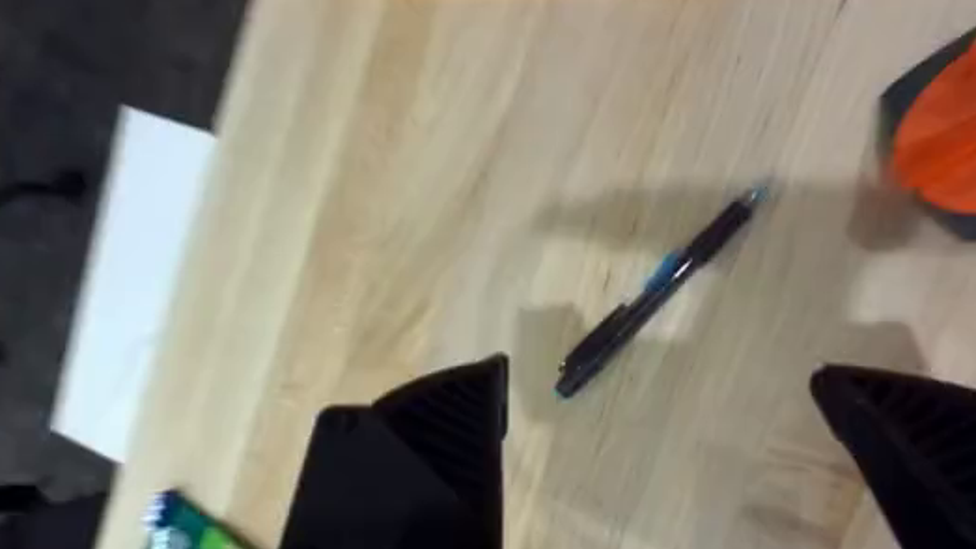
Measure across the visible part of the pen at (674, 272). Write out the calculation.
Real size ~ 14.2 cm
Edges: (555, 391), (764, 183)
Size in pixels = sqrt((764 - 555)**2 + (391 - 183)**2) = 295 px
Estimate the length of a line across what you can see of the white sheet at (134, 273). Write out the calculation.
Real size ~ 39.2 cm
Edges: (94, 451), (169, 119)
Size in pixels = sqrt((169 - 94)**2 + (451 - 119)**2) = 340 px
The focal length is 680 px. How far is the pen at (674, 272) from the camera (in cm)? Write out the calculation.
Depth = focal length * real size / size in pixels = 680 * 14.2 / 295 = 32.7 cm
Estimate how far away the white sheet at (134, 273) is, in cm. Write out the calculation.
Depth = focal length * real size / size in pixels = 680 * 39.2 / 340 = 78.4 cm
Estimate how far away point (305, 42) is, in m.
0.40
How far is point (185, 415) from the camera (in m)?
0.43
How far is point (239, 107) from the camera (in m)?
0.41
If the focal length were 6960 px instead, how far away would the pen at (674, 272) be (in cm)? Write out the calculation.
Depth = focal length * real size / size in pixels = 6960 * 14.2 / 295 = 335.0 cm
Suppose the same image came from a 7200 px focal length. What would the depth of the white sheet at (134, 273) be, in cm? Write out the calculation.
Depth = focal length * real size / size in pixels = 7200 * 39.2 / 340 = 830.1 cm
